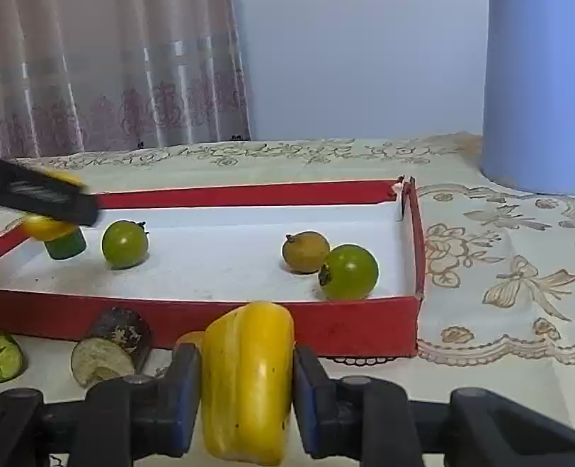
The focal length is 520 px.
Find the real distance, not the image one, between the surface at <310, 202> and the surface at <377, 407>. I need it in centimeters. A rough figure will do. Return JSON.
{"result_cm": 35}
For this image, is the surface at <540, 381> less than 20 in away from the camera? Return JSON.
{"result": true}
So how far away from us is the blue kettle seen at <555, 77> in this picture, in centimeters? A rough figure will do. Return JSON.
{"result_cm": 44}
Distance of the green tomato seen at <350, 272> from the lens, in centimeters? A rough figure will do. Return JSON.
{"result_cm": 30}
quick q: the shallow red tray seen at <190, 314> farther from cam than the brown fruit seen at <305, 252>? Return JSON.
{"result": false}
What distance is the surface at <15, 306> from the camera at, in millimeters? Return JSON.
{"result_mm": 292}
